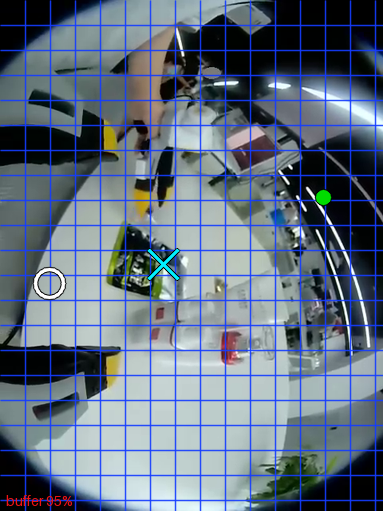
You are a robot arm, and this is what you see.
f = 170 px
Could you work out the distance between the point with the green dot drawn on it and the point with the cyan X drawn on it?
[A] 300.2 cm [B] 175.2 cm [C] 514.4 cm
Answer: [C]
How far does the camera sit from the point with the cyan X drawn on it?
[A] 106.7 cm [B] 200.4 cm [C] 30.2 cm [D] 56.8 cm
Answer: [C]
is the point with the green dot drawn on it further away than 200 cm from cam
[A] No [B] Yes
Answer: [B]
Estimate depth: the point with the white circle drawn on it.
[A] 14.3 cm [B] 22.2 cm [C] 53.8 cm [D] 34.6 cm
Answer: [A]
